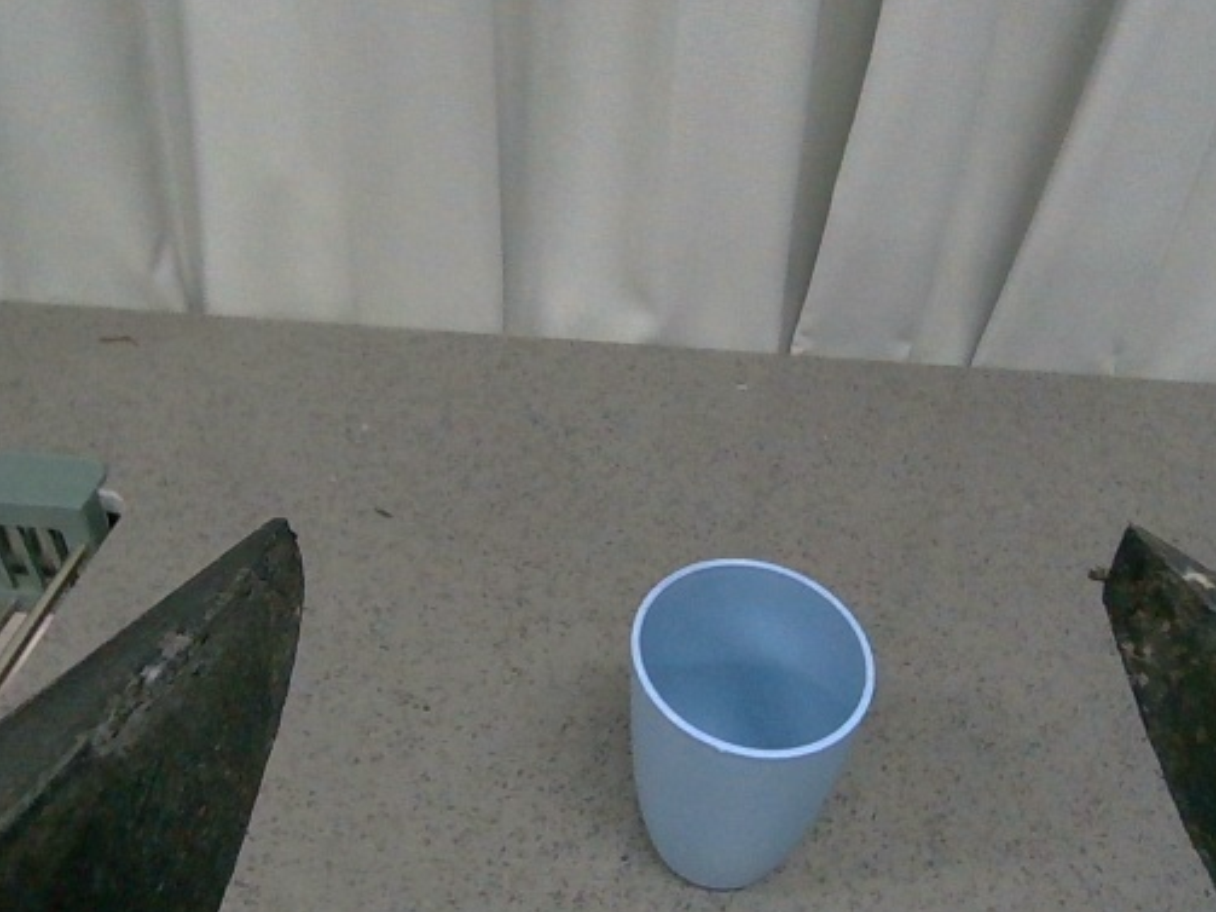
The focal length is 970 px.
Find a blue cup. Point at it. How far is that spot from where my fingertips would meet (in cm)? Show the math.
Where the fingertips would meet: at (692, 583), depth ≈ 10.2 cm
Blue cup: at (750, 685), depth ≈ 37.1 cm
Forward = object depth - fingertip depth = 37.1 - 10.2 = 26.9 cm
Right of the fingertips ≈ 4.6 cm
Down from the fingertips ≈ 9.6 cm
Total distance = √(forward² + right² + down²) = √(26.9² + 4.6² + 9.6²) = 28.9 cm
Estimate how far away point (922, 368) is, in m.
0.657
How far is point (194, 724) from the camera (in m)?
0.078
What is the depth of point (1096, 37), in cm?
54.9
